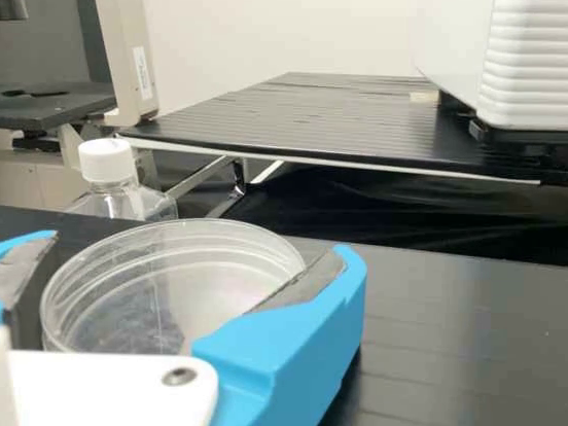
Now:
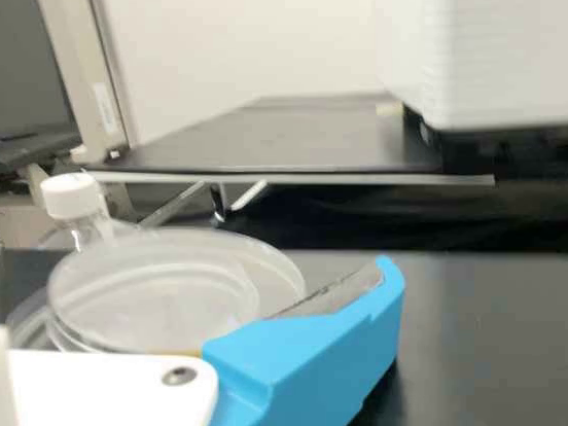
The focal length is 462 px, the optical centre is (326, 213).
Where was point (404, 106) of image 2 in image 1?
[442, 97]
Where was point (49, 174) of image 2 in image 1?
[80, 135]
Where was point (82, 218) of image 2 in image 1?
[115, 184]
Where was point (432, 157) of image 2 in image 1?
[473, 152]
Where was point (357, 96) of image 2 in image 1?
[386, 80]
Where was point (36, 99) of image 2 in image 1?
[58, 55]
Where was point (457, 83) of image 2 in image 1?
[518, 80]
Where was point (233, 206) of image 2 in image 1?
[253, 181]
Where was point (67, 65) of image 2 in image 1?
[107, 25]
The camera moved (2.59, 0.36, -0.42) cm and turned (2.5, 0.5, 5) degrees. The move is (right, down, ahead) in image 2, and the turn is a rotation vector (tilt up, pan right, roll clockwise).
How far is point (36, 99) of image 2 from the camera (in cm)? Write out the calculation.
Same point in image 1: (58, 55)
Lens distortion: small
Corrected for the turn = (58, 55) rotated by (-2.5, -0.5, -5) degrees = (44, 100)
Parallax in x = 44 - 36 = 8 px, too small to triangulate
Depth ~ 130.8 cm
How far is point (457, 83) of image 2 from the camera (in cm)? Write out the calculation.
Same point in image 1: (518, 80)
Lens distortion: small
Corrected for the turn = (518, 80) rotated by (-2.5, -0.5, -5) degrees = (500, 86)
Parallax in x = 500 - 457 = 43 px
Pixels from centre = 500 - 326 = 174 px
Depth = (focal length * move right - pixels from centre * move ahead) / parallax = (462 * 2.59 - 174 * (-0.42)) / 43 = (1196.58 - (-73.08)) / 43 = 1269.66 / 43 = 29.5 cm
